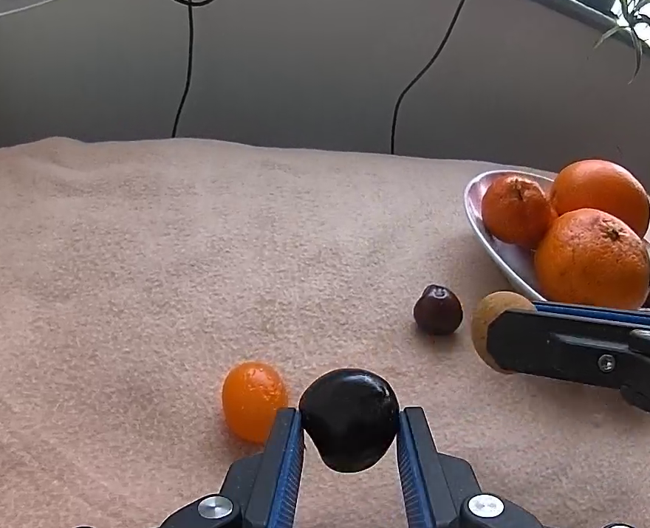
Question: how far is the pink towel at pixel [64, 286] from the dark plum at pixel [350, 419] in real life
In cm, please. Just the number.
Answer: 15.8

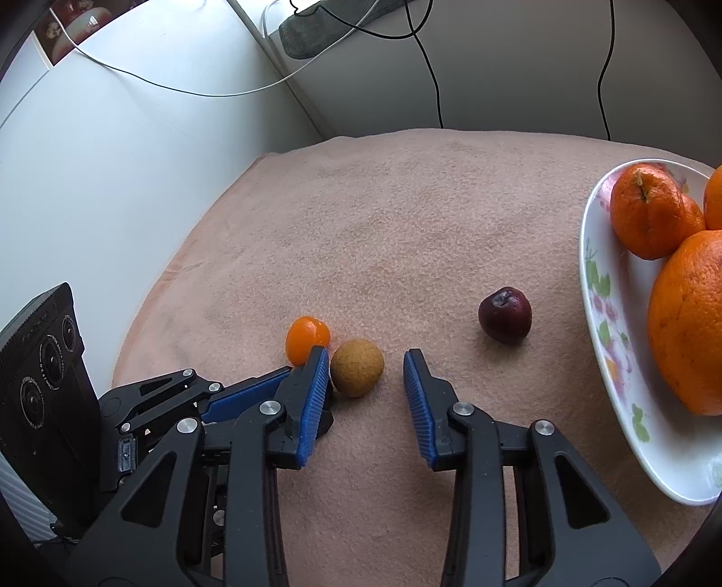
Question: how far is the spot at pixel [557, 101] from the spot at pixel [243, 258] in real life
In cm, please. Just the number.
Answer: 41.0

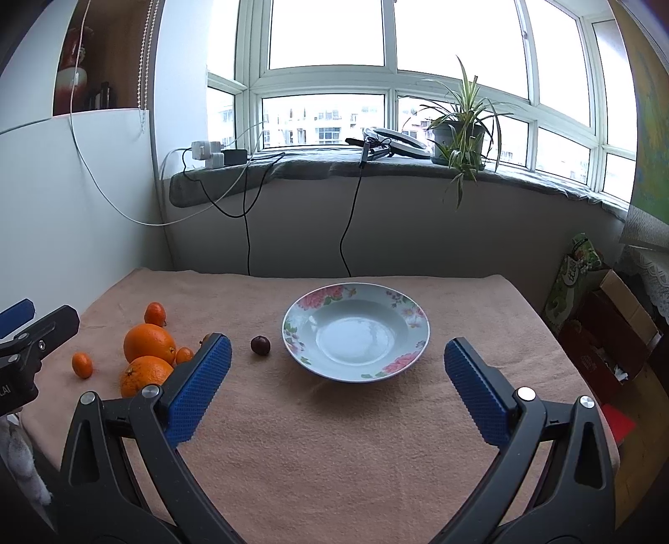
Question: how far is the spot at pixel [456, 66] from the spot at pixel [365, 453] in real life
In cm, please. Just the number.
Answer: 160.6

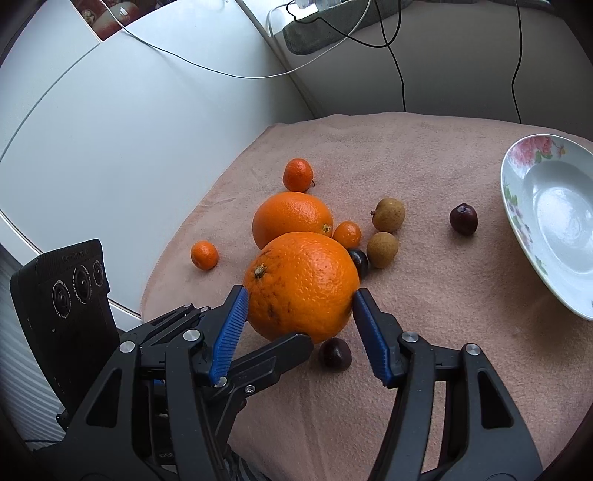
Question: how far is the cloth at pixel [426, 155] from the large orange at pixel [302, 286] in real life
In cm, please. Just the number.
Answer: 20.4

